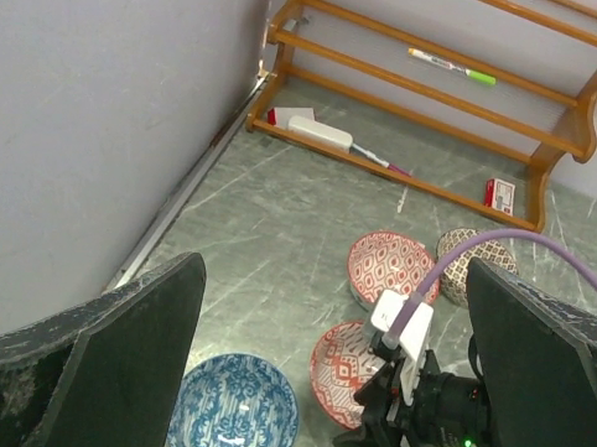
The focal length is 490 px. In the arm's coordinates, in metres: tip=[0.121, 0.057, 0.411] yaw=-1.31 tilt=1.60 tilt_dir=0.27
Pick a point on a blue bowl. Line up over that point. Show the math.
Blue bowl: pixel (238, 420)
Where the gripper would land: below the image
Gap right in the image: about 0.004 m
Gap up in the image: about 0.076 m
Image right, in the arm's axes = (cos(yaw), sin(yaw)) = (cos(-1.31), sin(-1.31)) = (0.258, -0.966)
Image up, in the arm's axes = (-sin(yaw), cos(yaw)) = (0.966, 0.258)
Move = gap right * image right + gap up * image up = 0.004 * (0.258, -0.966) + 0.076 * (0.966, 0.258) = (0.074, 0.016) m
Target = tip + move = (0.121, 0.057) + (0.074, 0.016) = (0.195, 0.073) m
Distance to move = sqrt(0.074^2 + 0.016^2) = 0.076 m
Already lined up (within 0.02 m)? 0.076 >= 0.02, so no
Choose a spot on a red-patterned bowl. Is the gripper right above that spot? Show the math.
Red-patterned bowl: pixel (342, 370)
Where the gripper would land: below the image
Gap right in the image: about 0.110 m
Gap up in the image: about 0.138 m
Image right, in the arm's axes = (cos(yaw), sin(yaw)) = (cos(-1.31), sin(-1.31)) = (0.258, -0.966)
Image up, in the arm's axes = (-sin(yaw), cos(yaw)) = (0.966, 0.258)
Move = gap right * image right + gap up * image up = 0.110 * (0.258, -0.966) + 0.138 * (0.966, 0.258) = (0.162, -0.071) m
Target = tip + move = (0.121, 0.057) + (0.162, -0.071) = (0.283, -0.014) m
Distance to move = sqrt(0.162^2 + (-0.071)^2) = 0.177 m
Lined up (within 0.02 m)? 0.177 >= 0.02, so no
